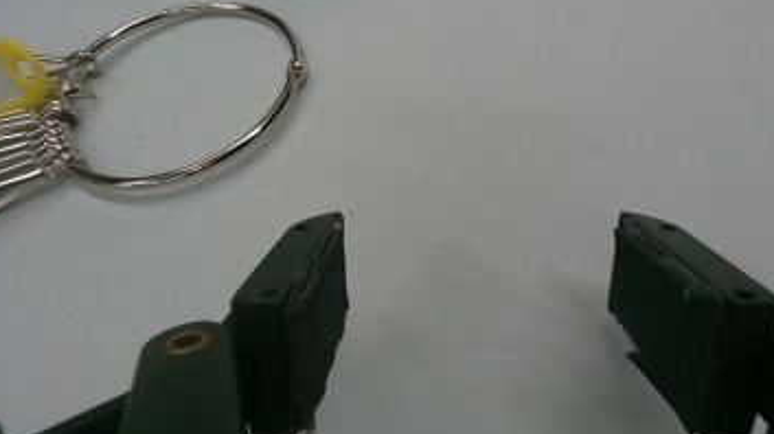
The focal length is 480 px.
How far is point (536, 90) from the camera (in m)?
0.154
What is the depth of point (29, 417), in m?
0.114
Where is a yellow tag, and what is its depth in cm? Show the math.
Pixel: (14, 62)
Opposite edges: (10, 40), (10, 110)
Size in pixels = 110 − 40 = 70 px
True size ≈ 2.3 cm
Distance = focal length × true size ÷ size in pixels = 480 × 2.3 ÷ 70 = 15.8 cm
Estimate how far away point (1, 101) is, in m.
0.172
